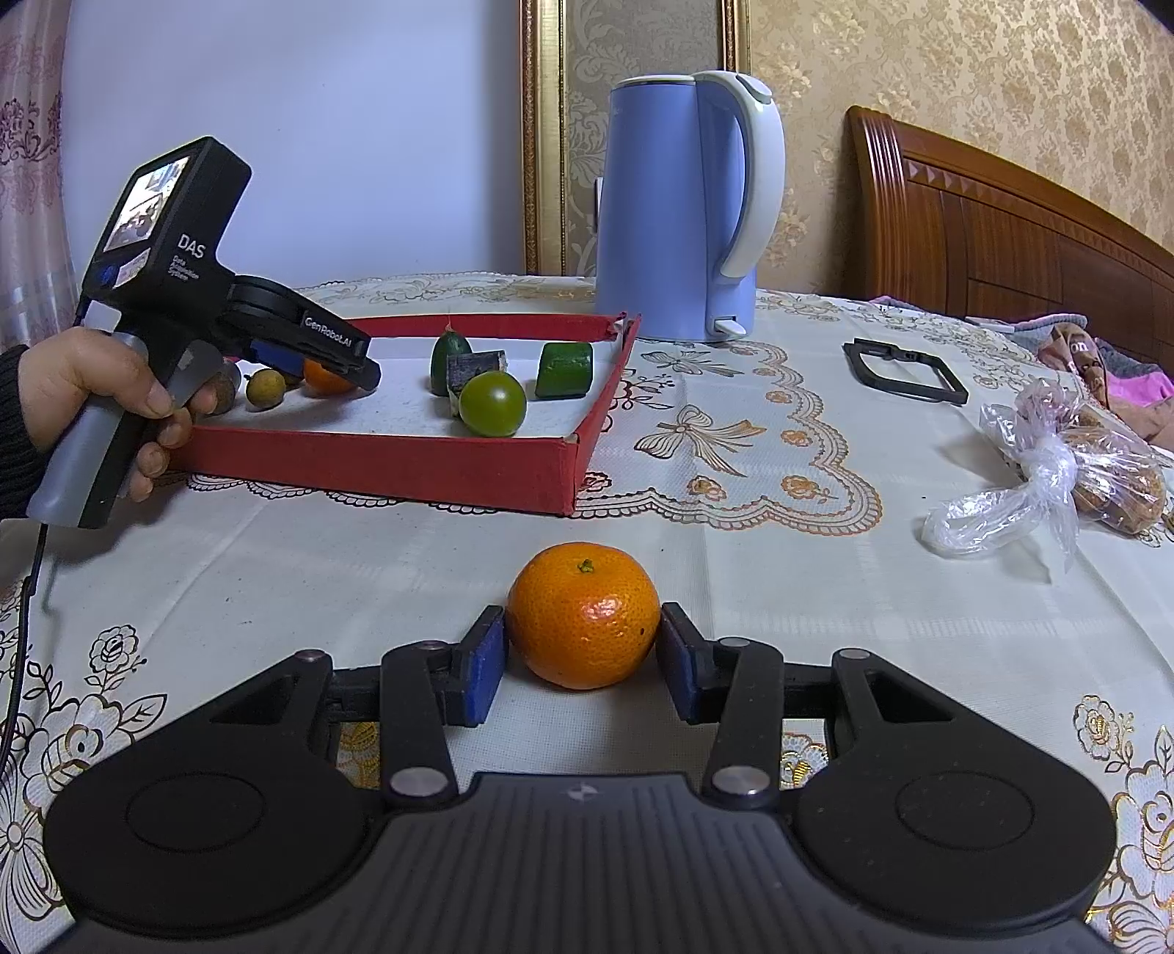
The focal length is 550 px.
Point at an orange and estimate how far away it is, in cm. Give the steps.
Pixel: (580, 607)
Endpoints: (508, 594), (653, 636)
Span in the image = sqrt((653 - 508)**2 + (636 - 594)**2) = 151 px
True span ~ 3.7 cm
Depth = focal length * true span / span in the image = 550 * 3.7 / 151 = 13.5 cm
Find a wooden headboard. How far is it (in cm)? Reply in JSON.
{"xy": [960, 233], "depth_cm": 84.6}
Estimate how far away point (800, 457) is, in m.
0.270
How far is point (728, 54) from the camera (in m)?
0.731
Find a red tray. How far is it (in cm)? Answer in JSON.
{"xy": [536, 475], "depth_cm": 21.8}
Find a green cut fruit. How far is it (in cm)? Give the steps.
Pixel: (564, 365)
Endpoints: (563, 342), (563, 398)
Span in the image = 398 - 342 = 56 px
True span ~ 3.3 cm
Depth = focal length * true span / span in the image = 550 * 3.3 / 56 = 32.4 cm
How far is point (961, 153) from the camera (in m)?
0.797
